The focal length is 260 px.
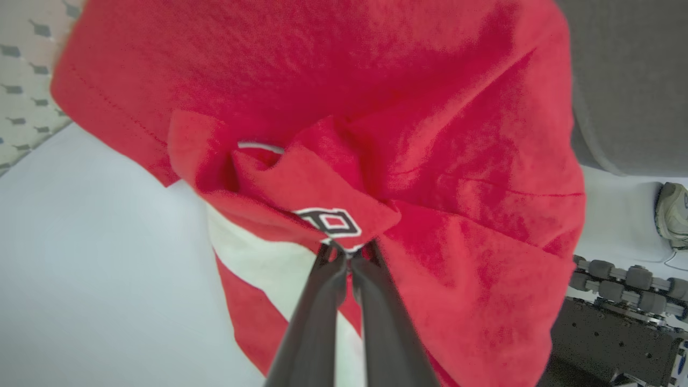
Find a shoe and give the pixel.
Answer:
(672, 215)

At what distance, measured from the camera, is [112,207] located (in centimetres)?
13.0

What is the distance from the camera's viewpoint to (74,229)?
12.2 centimetres

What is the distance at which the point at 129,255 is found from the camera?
13.7 centimetres

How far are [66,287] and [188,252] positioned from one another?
5.7 centimetres

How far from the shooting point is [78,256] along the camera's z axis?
0.125 m

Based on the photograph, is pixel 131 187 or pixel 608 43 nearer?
pixel 131 187

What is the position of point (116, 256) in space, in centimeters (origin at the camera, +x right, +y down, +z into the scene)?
(-12.1, 2.7, 13.4)

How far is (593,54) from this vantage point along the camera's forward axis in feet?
0.555

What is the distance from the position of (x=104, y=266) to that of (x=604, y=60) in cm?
33.1

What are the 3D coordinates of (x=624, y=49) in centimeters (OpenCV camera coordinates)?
(17.9, -10.0, 15.5)

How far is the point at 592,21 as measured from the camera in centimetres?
15.5

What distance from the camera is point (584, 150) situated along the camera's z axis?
0.764 ft

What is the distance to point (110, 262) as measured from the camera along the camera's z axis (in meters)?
0.132

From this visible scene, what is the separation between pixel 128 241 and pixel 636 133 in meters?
0.353

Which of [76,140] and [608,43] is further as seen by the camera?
[608,43]

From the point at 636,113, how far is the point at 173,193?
31.6 centimetres
